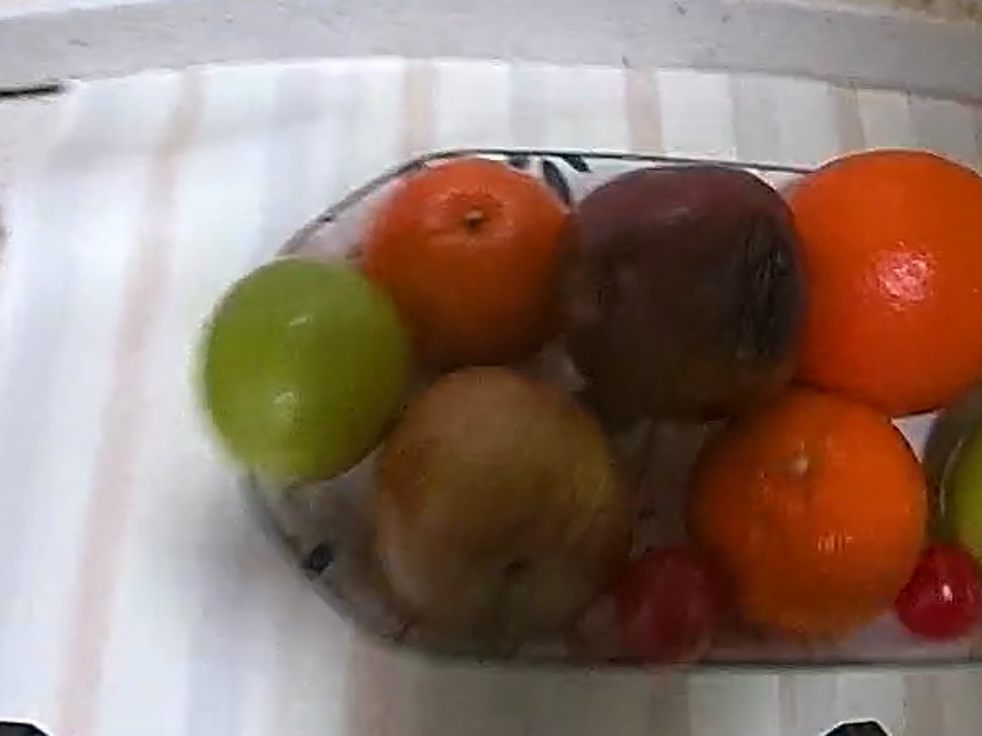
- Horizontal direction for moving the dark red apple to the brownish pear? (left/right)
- Left.
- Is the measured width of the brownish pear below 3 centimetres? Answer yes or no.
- No.
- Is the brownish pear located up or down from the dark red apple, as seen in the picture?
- Down.
